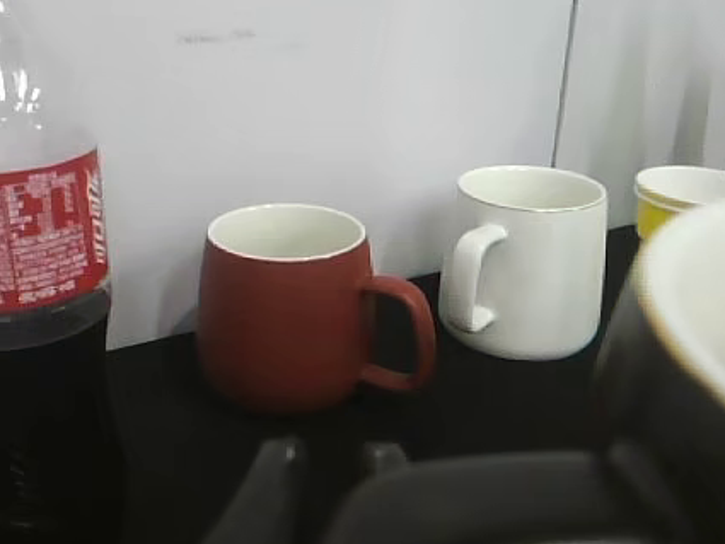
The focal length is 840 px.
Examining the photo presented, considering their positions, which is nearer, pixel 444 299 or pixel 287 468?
pixel 287 468

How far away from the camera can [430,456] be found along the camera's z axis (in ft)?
1.230

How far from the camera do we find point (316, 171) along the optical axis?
0.499 m

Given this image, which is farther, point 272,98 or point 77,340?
point 272,98

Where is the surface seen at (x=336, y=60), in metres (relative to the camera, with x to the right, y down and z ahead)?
(-0.015, -0.121, 0.482)

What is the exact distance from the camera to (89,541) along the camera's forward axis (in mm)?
311

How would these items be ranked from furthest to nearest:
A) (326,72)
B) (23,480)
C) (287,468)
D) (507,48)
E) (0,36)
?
(507,48)
(326,72)
(23,480)
(0,36)
(287,468)

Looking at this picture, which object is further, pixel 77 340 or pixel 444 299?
pixel 444 299

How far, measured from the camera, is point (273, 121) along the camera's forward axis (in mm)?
470

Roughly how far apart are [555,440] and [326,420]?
106 mm

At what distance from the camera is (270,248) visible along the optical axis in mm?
449

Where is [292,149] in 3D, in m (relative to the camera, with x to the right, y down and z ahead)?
(-0.041, -0.071, 0.484)

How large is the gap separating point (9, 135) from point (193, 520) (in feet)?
0.543

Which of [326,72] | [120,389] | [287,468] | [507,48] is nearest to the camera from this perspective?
[287,468]

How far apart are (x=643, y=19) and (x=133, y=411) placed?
1.508ft

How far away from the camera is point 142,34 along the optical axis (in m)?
0.410

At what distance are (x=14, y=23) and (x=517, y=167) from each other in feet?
1.088

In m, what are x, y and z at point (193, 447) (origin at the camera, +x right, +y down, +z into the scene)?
(-0.076, 0.079, 0.372)

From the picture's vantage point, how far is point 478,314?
45.5 cm

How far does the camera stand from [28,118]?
0.809 ft

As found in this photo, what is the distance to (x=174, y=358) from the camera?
447mm

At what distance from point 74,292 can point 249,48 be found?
22.2cm

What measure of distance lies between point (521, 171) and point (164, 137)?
0.214m
